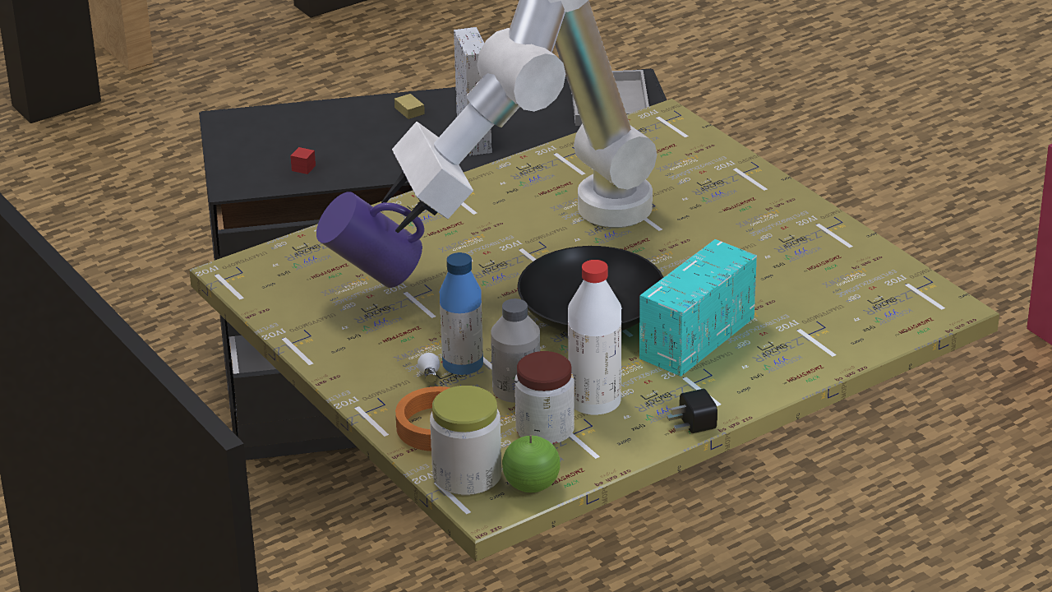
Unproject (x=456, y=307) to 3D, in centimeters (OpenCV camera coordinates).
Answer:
(-8.3, 1.4, 293.4)

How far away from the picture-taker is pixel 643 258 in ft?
10.239

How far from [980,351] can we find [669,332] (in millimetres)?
1548

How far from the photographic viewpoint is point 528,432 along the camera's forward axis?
2.855m

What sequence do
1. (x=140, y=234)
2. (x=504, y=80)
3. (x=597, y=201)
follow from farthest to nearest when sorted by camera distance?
1. (x=140, y=234)
2. (x=597, y=201)
3. (x=504, y=80)

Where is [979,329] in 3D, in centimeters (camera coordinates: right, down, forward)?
(57.0, 4.2, 307.3)

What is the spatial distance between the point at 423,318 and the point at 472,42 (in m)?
0.910

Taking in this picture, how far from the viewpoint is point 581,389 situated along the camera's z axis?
289.9cm

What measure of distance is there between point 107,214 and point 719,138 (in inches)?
68.36

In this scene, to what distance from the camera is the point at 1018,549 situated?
12.806 feet

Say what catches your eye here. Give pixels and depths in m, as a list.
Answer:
- bottle (595,342): 2.856 m
- charger (695,412): 2.859 m

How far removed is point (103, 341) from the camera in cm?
264.6

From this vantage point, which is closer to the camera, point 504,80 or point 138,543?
point 138,543

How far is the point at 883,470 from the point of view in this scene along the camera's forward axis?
13.385ft

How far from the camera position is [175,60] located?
5.332 meters

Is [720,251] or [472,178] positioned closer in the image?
[720,251]

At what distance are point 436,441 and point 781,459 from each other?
4.773ft

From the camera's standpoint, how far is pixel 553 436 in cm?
285.2
